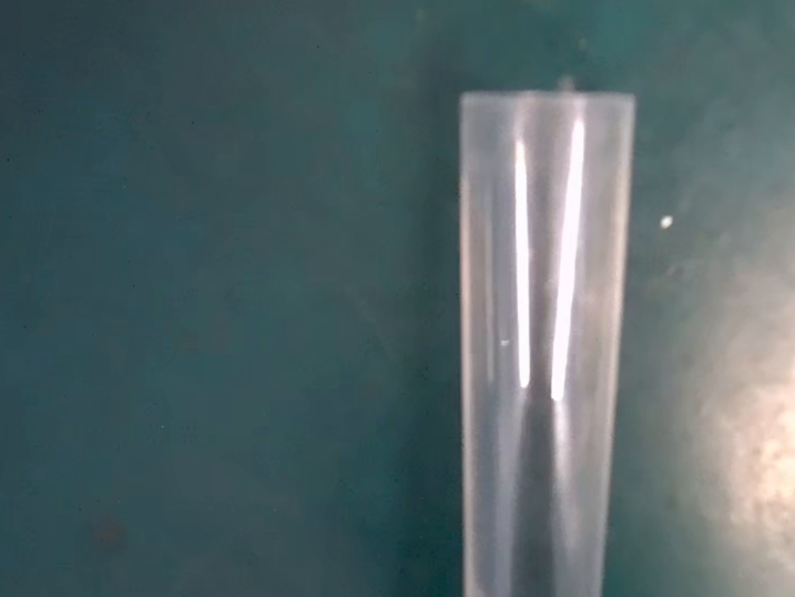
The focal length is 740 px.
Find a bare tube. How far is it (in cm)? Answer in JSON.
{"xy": [543, 261], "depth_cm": 7.3}
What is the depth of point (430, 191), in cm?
7.5
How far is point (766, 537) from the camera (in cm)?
8.6
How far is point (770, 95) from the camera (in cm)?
7.1
